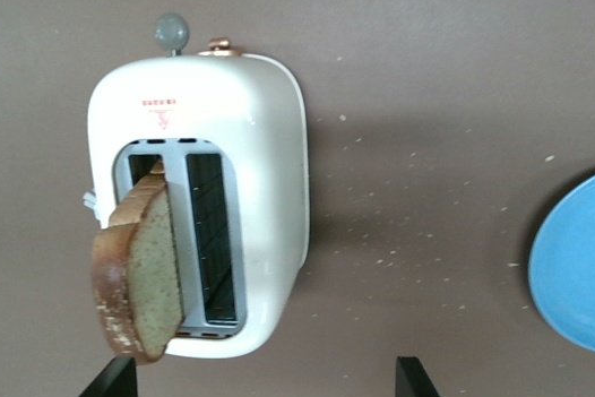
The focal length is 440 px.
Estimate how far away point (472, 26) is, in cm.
38.4
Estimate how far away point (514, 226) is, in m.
0.429
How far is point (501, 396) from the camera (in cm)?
48.6
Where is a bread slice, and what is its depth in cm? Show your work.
Position in the image: (137, 291)
Opposite edges: (125, 198), (146, 362)
Span in pixels = sqrt((146 - 125)^2 + (362 - 198)^2) = 165 px
True span: about 10.0 cm
Depth = focal length * true span / span in pixels = 440 * 10.0 / 165 = 26.7 cm
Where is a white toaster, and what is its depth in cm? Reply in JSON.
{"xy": [217, 113], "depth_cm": 27.5}
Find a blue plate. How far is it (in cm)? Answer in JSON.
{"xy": [592, 252], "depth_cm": 41.8}
